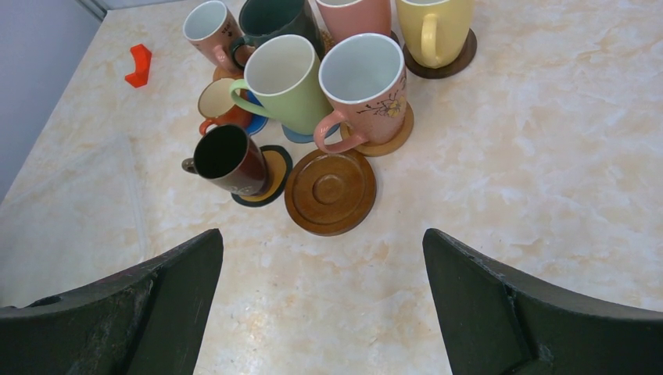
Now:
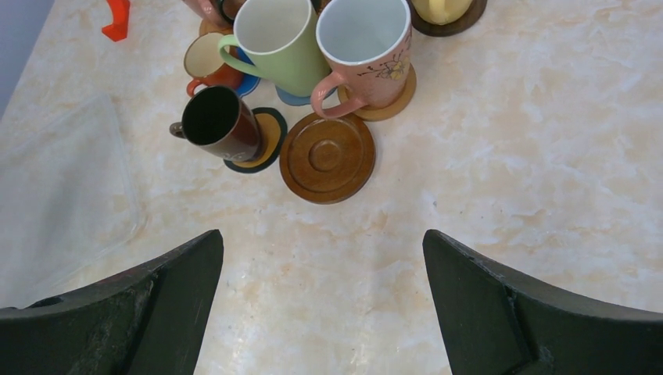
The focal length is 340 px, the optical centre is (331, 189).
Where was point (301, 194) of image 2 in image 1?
[305, 227]
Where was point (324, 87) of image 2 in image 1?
[325, 124]
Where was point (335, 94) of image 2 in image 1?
[337, 132]
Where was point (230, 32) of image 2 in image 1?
[241, 77]
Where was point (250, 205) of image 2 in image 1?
[256, 238]
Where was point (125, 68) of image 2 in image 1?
[143, 111]
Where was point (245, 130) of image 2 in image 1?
[253, 165]
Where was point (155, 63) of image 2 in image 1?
[172, 106]
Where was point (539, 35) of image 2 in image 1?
[526, 76]
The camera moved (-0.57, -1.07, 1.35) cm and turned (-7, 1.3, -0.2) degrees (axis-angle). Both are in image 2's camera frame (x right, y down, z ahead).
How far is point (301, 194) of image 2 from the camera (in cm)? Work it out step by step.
Same point in image 1: (305, 227)
Lens distortion: small
With the camera's turn undone = (305, 227) rotated by (7, -1.3, 0.2) degrees = (297, 185)
Disparity in y = 185 - 194 = -9 px, too small to triangulate
Depth ~ 37.1 cm
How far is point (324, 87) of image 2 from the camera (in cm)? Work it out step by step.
Same point in image 1: (325, 124)
Lens distortion: small
With the camera's turn undone = (325, 124) rotated by (7, -1.3, 0.2) degrees = (317, 80)
Disparity in x = 317 - 324 = -7 px, too small to triangulate
Depth ~ 30.5 cm
